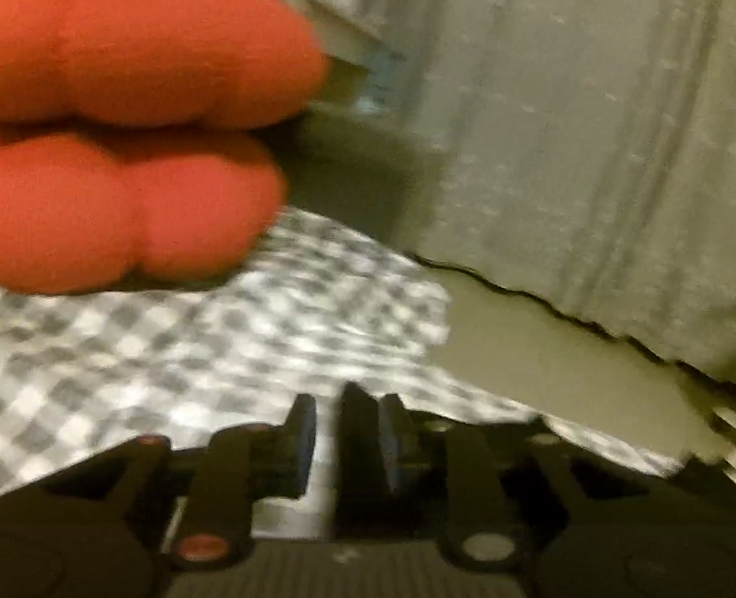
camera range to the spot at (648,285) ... 159.7 cm
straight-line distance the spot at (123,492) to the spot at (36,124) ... 33.3 cm
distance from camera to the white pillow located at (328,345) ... No white pillow in this image
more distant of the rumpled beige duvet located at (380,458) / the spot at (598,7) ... Not in this picture
